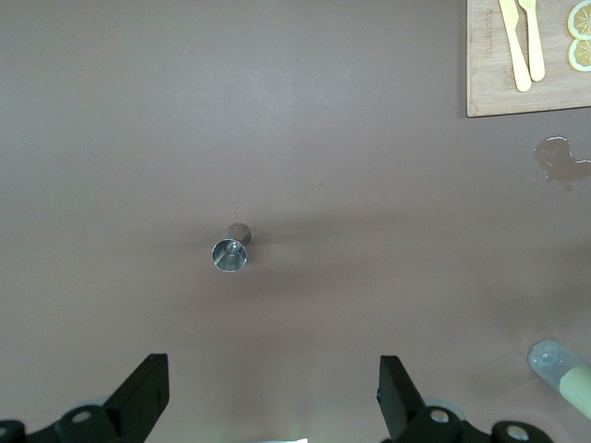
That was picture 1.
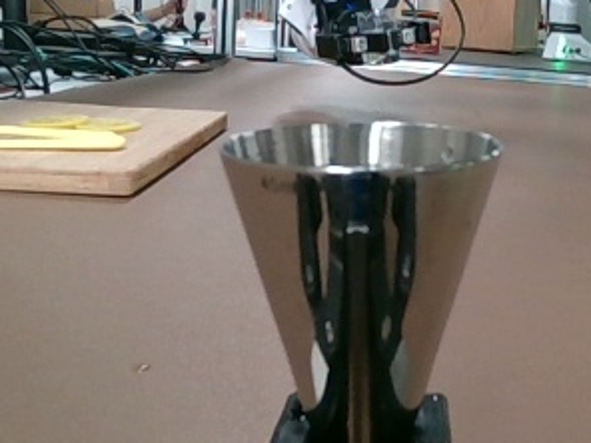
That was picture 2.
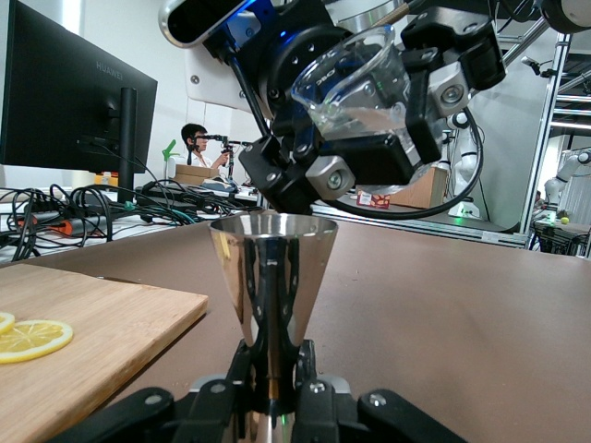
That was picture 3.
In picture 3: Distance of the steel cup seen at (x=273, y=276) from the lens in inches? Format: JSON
{"estimate_in": 4.4}
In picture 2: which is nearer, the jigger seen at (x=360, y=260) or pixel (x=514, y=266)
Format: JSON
{"estimate": "jigger seen at (x=360, y=260)"}
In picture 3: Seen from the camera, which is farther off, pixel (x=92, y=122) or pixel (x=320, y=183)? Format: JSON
{"estimate": "pixel (x=92, y=122)"}
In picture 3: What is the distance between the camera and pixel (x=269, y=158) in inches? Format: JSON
{"estimate_in": 8.4}
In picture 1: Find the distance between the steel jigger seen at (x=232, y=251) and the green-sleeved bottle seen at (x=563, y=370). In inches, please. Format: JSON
{"estimate_in": 23.8}
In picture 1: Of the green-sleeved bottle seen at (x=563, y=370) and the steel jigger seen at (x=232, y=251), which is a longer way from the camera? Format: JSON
{"estimate": "green-sleeved bottle"}
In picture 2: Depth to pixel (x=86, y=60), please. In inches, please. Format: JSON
{"estimate_in": 55.4}
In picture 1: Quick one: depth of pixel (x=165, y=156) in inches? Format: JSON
{"estimate_in": 22.5}
